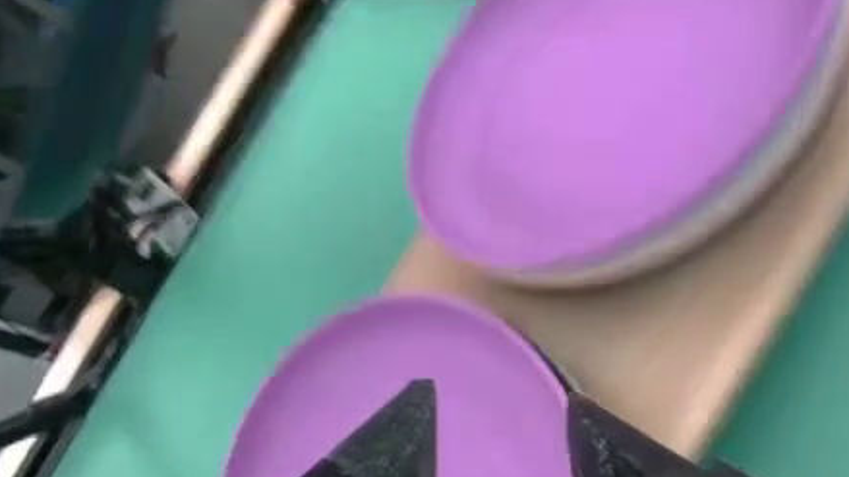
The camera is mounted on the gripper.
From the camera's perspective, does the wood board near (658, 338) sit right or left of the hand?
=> right
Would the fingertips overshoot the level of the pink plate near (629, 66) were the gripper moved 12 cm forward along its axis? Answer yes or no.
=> no
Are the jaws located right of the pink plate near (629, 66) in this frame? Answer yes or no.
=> no
